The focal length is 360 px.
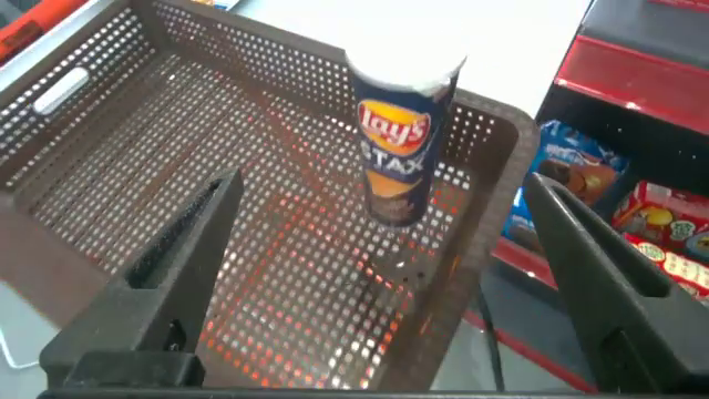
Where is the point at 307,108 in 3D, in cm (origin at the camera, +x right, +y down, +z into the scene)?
(-5.6, -11.4, 44.3)

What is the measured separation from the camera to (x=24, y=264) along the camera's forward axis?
1.038ft

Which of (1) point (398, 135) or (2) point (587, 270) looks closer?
(2) point (587, 270)

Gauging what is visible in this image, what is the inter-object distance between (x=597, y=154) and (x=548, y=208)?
58.5 centimetres

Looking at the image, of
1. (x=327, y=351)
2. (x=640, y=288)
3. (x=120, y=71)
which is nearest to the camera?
(x=640, y=288)

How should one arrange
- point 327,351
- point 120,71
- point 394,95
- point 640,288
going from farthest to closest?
point 120,71, point 327,351, point 394,95, point 640,288

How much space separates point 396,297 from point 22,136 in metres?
0.450

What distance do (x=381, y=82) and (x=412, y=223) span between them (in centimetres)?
18.7

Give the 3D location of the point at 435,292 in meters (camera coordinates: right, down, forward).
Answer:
(0.079, 0.086, 0.348)

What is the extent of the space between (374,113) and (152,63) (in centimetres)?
41.0

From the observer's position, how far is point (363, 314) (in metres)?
0.354

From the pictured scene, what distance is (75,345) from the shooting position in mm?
66

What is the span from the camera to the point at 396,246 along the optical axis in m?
0.375

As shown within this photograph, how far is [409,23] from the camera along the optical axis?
20.6 cm

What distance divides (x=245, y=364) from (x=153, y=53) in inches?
16.50

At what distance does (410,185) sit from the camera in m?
0.284

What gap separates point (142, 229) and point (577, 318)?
423 mm

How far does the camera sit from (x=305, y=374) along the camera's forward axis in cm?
33.7

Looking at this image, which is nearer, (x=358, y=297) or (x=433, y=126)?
(x=433, y=126)

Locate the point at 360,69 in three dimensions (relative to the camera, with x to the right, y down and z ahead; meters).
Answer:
(0.004, -0.072, 0.199)

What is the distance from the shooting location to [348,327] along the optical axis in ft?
1.148

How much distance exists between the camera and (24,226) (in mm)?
345

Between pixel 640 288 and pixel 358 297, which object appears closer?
pixel 640 288
